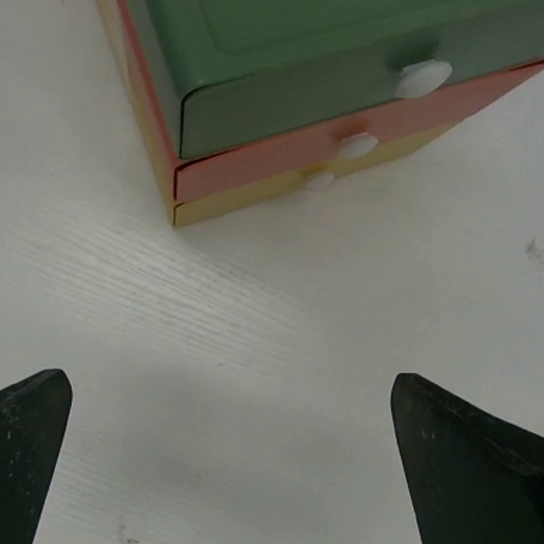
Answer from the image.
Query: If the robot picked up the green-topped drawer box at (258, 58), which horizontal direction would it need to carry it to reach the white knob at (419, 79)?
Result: right
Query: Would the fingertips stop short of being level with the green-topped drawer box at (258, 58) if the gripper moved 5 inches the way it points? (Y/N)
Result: N
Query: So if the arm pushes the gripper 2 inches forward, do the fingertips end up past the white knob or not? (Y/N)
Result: N
